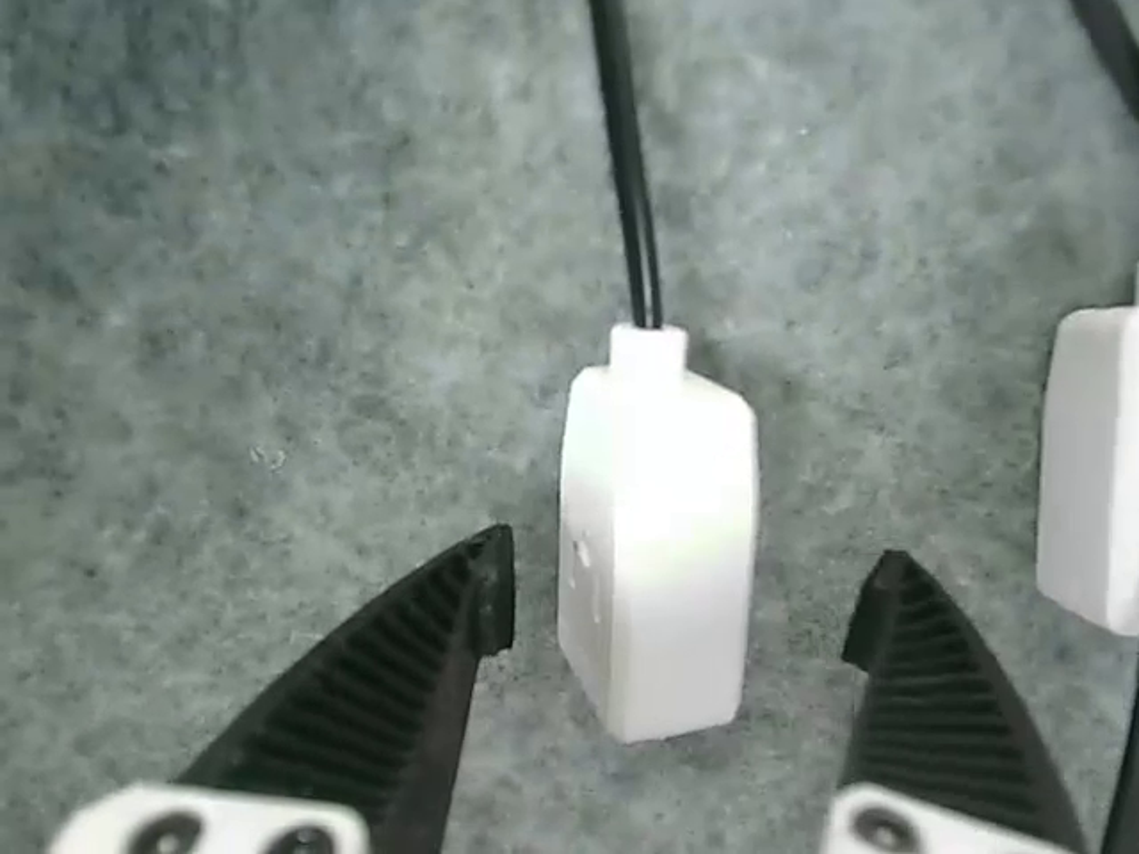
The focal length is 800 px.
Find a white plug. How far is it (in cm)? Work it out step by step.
Pixel: (662, 449)
Endpoints: (654, 738), (663, 329)
Apparent span = sqrt((663 - 654)**2 + (738 - 329)**2) = 409 px
Actual span ~ 5.9 cm
Distance = focal length * actual span / apparent span = 800 * 5.9 / 409 = 11.5 cm
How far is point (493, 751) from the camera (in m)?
0.145
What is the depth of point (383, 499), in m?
0.133
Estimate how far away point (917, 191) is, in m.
0.128
